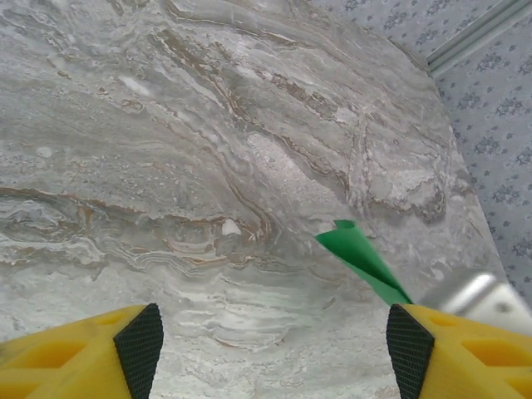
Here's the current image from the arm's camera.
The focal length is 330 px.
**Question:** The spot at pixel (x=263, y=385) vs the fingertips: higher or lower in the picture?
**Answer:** Lower

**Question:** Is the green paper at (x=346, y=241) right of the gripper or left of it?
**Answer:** Right

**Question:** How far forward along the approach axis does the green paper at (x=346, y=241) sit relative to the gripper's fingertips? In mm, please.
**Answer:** 190 mm

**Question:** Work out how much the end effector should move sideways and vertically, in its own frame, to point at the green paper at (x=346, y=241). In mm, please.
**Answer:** 67 mm right, then 94 mm down

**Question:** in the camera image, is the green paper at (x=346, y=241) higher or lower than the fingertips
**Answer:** Higher

